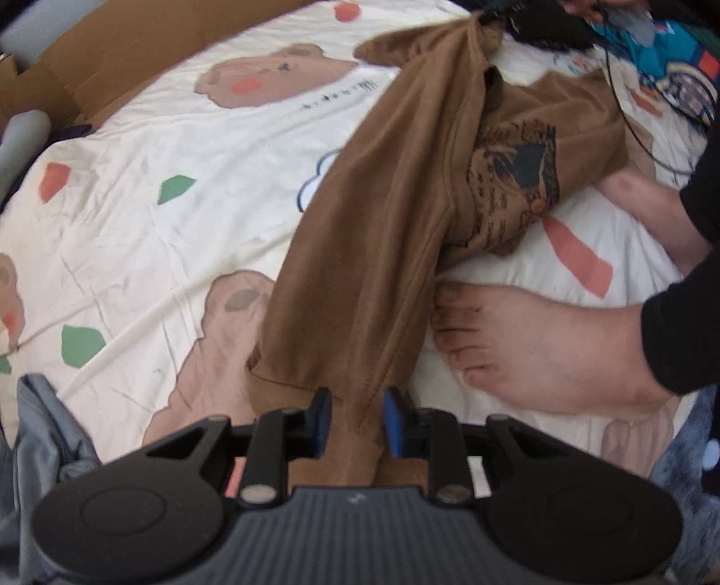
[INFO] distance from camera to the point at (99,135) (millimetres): 352
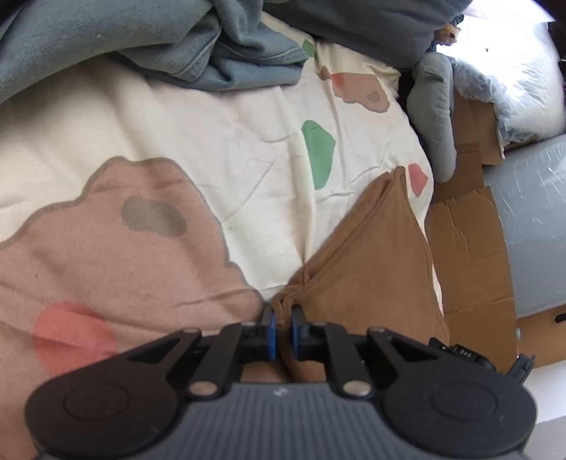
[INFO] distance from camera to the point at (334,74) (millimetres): 314
